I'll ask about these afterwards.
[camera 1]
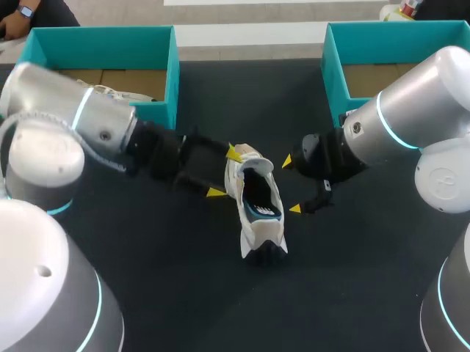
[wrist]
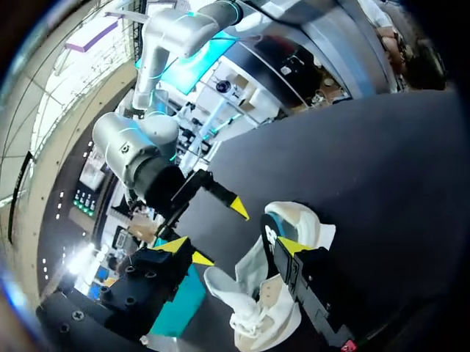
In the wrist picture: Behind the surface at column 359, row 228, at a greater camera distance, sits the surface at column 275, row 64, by 1.32 metres.
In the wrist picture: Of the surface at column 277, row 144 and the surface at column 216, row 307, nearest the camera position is the surface at column 216, row 307.
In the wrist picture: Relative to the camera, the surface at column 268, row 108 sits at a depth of 1.89 metres.
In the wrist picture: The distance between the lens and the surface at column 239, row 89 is 2.45 metres.
